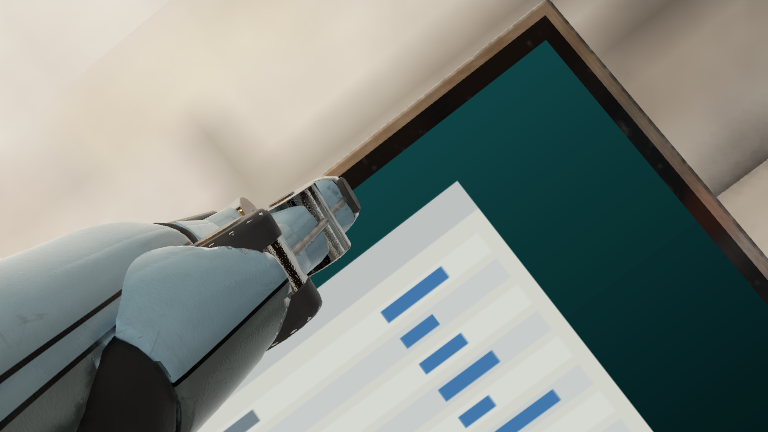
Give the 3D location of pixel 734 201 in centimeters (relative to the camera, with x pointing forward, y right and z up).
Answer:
(54.9, 26.7, 1.1)

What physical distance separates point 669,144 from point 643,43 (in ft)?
1.06

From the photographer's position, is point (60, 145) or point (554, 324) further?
point (60, 145)

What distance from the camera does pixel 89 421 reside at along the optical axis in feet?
0.32

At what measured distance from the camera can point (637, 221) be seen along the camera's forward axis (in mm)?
272

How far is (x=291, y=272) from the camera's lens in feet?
0.47

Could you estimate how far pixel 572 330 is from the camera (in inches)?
10.74

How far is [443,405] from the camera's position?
27.8 cm

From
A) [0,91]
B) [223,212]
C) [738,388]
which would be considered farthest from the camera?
[0,91]

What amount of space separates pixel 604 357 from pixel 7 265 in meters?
0.22

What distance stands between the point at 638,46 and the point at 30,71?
468 mm

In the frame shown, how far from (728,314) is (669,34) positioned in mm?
359

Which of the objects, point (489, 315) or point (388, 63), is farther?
point (388, 63)

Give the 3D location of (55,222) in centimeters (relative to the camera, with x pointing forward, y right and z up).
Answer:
(56.8, -25.9, -0.5)

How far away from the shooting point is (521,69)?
28.2 centimetres

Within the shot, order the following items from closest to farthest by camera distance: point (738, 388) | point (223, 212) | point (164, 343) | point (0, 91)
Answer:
point (164, 343)
point (223, 212)
point (738, 388)
point (0, 91)

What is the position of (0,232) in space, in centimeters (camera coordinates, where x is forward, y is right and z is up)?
(56.7, -30.2, -1.3)

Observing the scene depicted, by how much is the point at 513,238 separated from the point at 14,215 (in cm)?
44.5

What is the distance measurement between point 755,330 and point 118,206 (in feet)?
1.52

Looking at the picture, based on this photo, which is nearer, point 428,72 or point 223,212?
point 223,212

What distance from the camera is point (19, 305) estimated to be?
0.09m

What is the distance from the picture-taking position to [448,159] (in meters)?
0.28

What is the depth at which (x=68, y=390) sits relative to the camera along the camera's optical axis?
3.52 inches
